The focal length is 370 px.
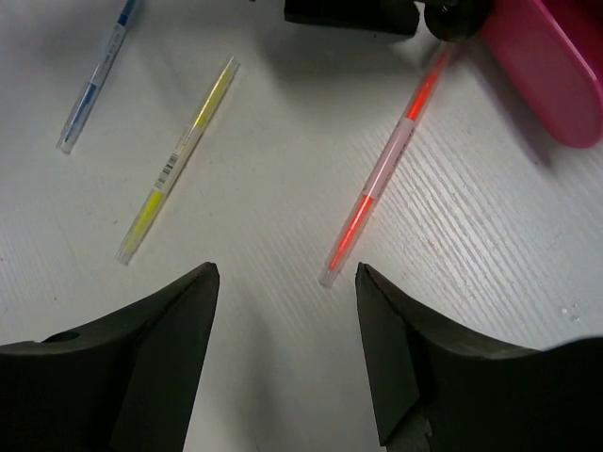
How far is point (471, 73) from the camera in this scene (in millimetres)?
205

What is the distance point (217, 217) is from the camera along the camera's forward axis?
232 millimetres

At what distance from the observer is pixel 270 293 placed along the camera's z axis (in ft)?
0.710

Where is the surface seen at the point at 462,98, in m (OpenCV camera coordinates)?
(0.090, -0.074, 0.205)

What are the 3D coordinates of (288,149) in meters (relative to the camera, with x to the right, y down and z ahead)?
(-0.008, -0.050, 0.226)

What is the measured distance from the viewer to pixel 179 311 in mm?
105

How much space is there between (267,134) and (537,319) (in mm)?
181

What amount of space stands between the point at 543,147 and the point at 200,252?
0.203 meters

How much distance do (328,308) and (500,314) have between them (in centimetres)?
8.8

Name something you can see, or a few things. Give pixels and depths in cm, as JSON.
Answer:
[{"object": "blue pen", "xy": [92, 80], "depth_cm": 27.3}, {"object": "orange pen", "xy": [382, 179], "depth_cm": 20.3}, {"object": "yellow pen", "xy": [179, 160], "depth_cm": 23.8}]

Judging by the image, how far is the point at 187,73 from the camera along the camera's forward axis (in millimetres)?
253

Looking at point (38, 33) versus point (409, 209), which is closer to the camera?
point (409, 209)

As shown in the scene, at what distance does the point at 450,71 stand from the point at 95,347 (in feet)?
0.716

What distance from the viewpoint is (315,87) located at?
0.228 metres

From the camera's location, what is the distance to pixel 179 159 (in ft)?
0.779

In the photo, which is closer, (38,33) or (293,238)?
(293,238)

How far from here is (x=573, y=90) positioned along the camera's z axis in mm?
151

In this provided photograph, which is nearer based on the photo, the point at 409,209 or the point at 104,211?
the point at 409,209
